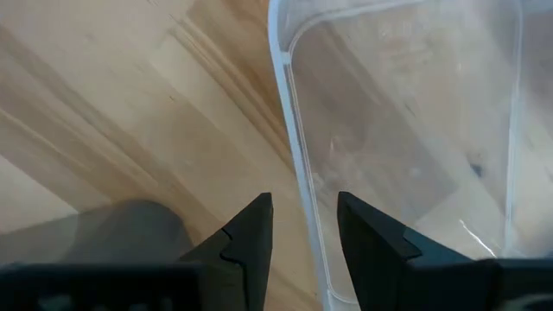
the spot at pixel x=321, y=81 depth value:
6 inches
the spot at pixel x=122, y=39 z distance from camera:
5 inches
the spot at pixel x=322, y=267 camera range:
7 inches
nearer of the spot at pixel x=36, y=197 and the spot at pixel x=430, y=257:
The spot at pixel x=430, y=257
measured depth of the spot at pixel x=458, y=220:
7 inches
